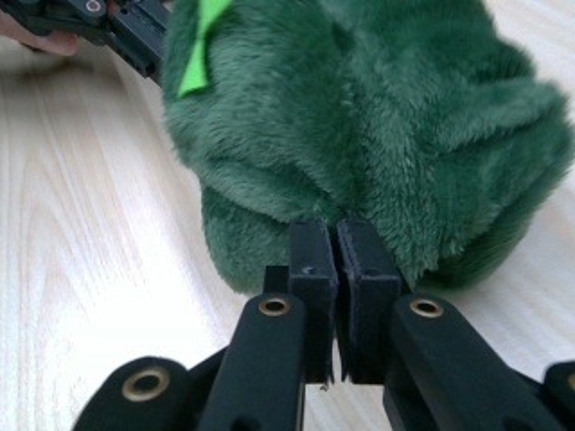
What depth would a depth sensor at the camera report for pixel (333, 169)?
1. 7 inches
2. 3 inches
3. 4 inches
3.

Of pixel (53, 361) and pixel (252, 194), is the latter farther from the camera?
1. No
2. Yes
1.

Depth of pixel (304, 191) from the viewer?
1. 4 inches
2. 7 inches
1.

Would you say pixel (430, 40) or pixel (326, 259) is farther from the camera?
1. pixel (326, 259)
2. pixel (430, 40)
2.

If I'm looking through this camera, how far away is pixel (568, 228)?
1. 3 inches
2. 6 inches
2.

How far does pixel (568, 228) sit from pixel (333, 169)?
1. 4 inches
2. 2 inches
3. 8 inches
1.

